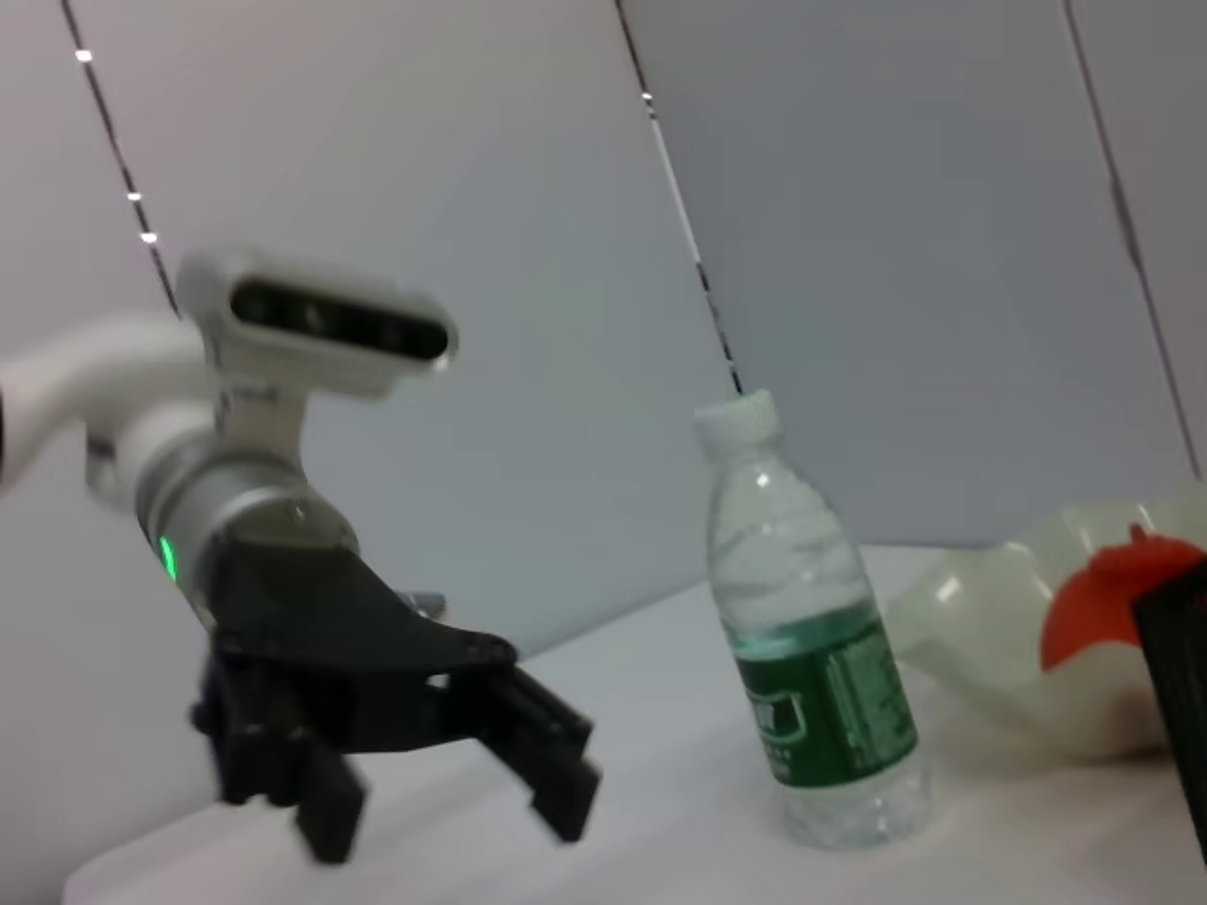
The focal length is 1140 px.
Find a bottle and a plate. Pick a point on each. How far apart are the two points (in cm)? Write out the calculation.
Bottle: at (821, 679), depth ≈ 43.4 cm
Plate: at (1000, 640), depth ≈ 55.3 cm
Difference across the image ≈ 10.7 cm
Depth difference = 55.3 − 43.4 = 11.9 cm
Total distance = √(difference across the image² + depth difference²) = √(10.7² + 11.9²) = 16.0 cm
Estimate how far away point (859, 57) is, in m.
0.742
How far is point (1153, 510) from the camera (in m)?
0.573
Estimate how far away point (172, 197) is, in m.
0.825
